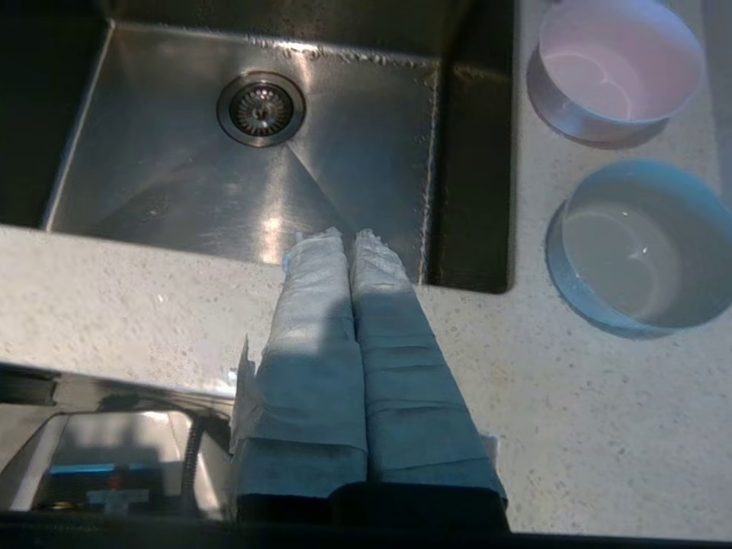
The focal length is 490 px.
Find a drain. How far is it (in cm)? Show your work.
Location: (261, 101)
Opposite edges: (217, 109), (303, 109)
Size in the image = 303 - 217 = 86 px
Physical size ~ 11.5 cm
Distance from the camera = focal length * physical size / size in the image = 490 * 11.5 / 86 = 65.5 cm
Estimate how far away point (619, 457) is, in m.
0.324
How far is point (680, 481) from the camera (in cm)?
32.0
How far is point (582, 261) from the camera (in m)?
0.356
